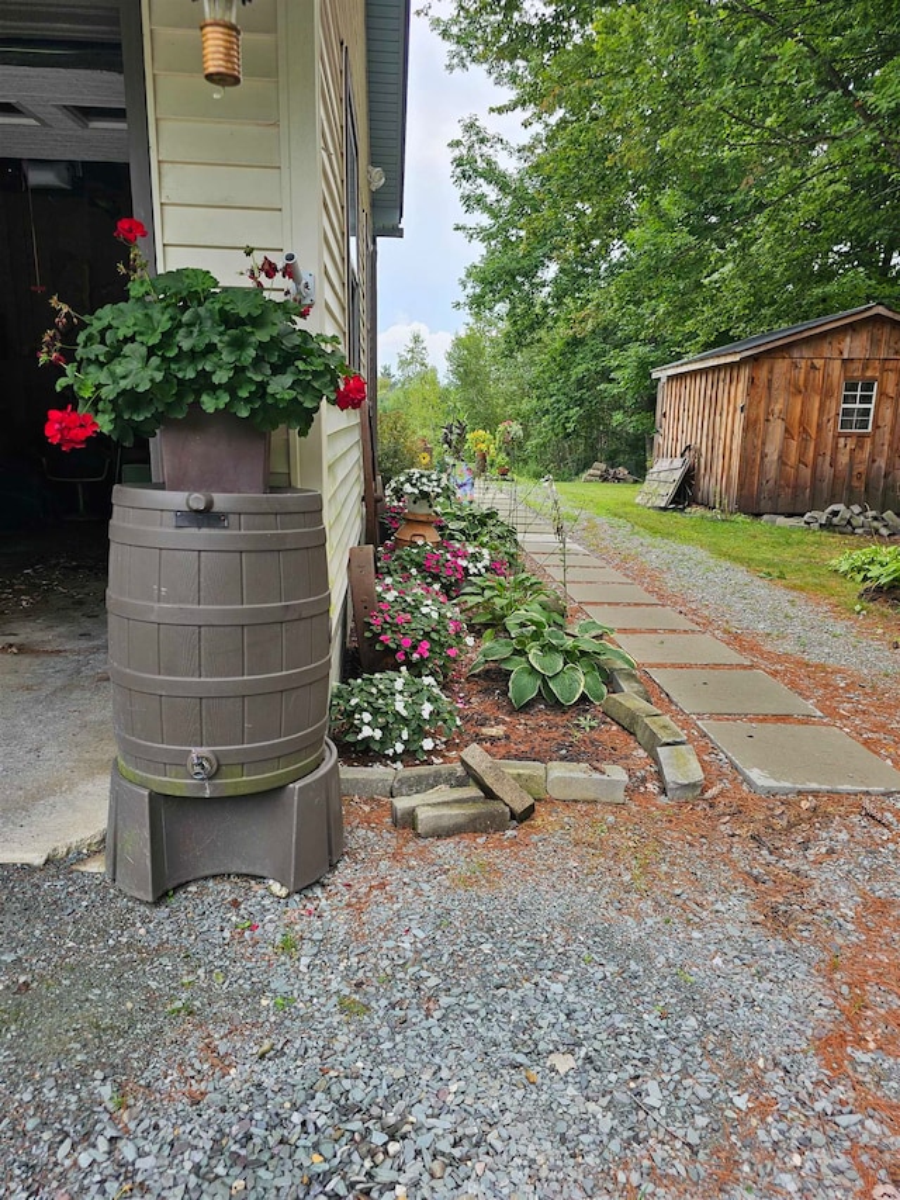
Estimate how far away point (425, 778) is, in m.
2.311
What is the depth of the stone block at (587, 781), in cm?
237.3
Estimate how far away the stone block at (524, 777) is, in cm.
237.7
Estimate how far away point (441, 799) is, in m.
2.178
